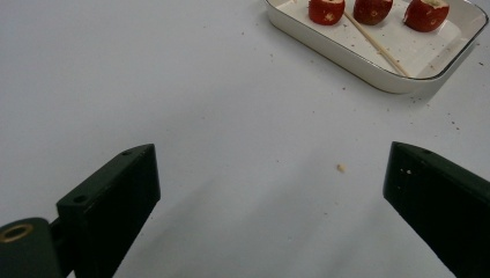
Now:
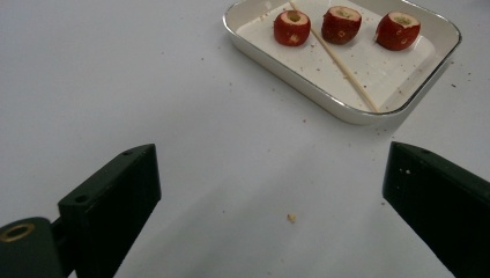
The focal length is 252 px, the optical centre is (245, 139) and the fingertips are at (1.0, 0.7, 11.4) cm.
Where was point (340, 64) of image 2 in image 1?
[373, 41]
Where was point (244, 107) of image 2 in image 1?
[286, 75]
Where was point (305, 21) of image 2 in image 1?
[340, 0]
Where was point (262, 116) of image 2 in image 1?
[304, 83]
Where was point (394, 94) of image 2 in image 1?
[426, 68]
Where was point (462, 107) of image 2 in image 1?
out of view
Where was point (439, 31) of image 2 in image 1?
[464, 16]
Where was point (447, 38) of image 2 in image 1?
[472, 23]
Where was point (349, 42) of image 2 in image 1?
[380, 23]
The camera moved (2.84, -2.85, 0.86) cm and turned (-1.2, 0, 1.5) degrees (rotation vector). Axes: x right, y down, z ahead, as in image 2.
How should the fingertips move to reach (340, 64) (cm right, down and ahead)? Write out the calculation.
Same point in image 1: (373, 41)
Lens distortion: small
With the camera's turn undone = (373, 41) rotated by (1.2, 0, -1.5) degrees = (371, 32)
Shift in y = 32 - 64 = -32 px
Pixels from centre = 32 - 139 = -107 px
Depth = (focal length · move down - pixels from centre · move ahead) / shift = (252 · (-2.85) - (-107) · 0.86) / (-32) = (-718.2 - (-92.02)) / (-32) = -626.18 / (-32) = 19.6 cm
Right of the camera = (x - centre x) · depth / focal length = (340 - 245) · 19.6 / 252 = 7.4 cm
Down from the camera = (y - centre y) · depth / focal length = (64 - 139) · 19.6 / 252 = -5.8 cm
From the fingertips = (right, down, depth) - fingertips = (7.4, -5.8, 19.6) - (1.0, 0.7, 11.4) = (6.4, -6.5, 8.2) cm
Would the fingertips close on that exact spot? no
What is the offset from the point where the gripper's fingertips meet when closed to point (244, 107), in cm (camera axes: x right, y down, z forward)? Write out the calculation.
Same point in image 1: (286, 75)
Lens distortion: small
With the camera's turn undone = (286, 75) rotated by (1.2, 0, -1.5) degrees = (284, 68)
Shift in x = 284 - 244 = 40 px
Pixels from centre = 284 - 245 = 39 px
Depth = (focal length · move right - pixels from centre · move ahead) / shift = (252 · 2.84 - 39 · 0.86) / 40 = (715.68 - 33.54) / 40 = 682.14 / 40 = 17.1 cm
Right of the camera = (x - centre x) · depth / focal length = (244 - 245) · 17.1 / 252 = -0.1 cm
Down from the camera = (y - centre y) · depth / focal length = (107 - 139) · 17.1 / 252 = -2.2 cm
From the fingertips = (right, down, depth) - fingertips = (-0.1, -2.2, 17.1) - (1.0, 0.7, 11.4) = (-1.1, -2.9, 5.7) cm
Would the fingertips close on that exact spot? no
